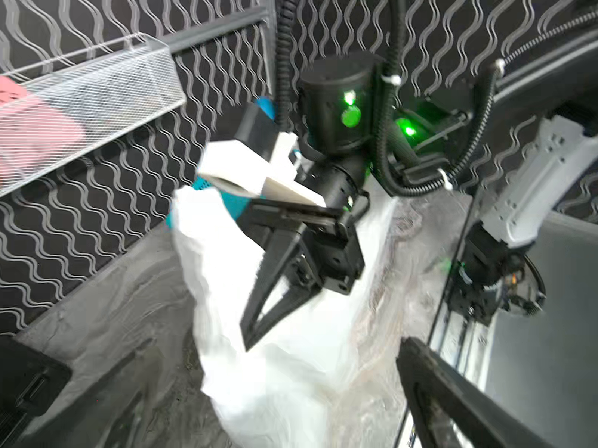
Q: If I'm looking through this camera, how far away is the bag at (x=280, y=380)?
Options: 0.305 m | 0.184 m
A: 0.184 m
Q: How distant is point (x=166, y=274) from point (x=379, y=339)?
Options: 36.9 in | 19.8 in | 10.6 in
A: 19.8 in
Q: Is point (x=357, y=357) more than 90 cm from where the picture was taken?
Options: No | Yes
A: No
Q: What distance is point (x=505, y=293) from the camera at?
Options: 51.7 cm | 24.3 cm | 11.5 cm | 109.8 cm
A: 51.7 cm
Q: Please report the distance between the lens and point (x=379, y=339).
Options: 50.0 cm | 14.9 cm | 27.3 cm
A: 50.0 cm
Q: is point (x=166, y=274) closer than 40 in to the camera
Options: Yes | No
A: Yes
